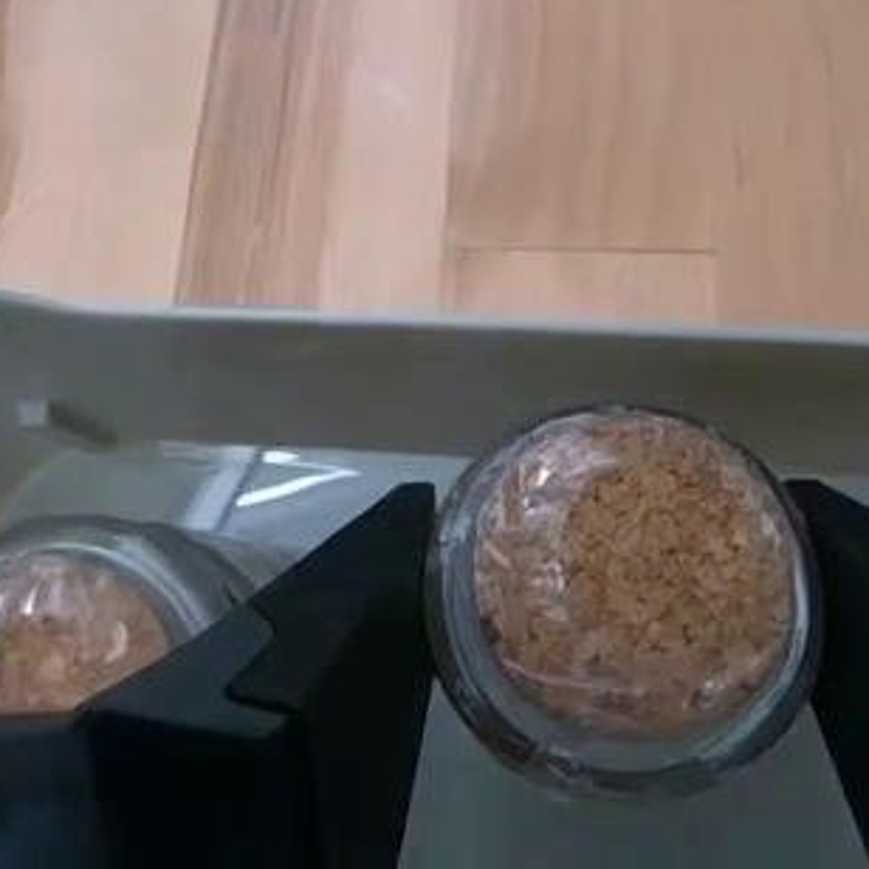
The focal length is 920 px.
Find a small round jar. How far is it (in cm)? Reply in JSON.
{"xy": [624, 613], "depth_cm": 8.2}
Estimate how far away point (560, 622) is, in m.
0.082
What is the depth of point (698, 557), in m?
0.084
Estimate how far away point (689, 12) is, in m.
0.175
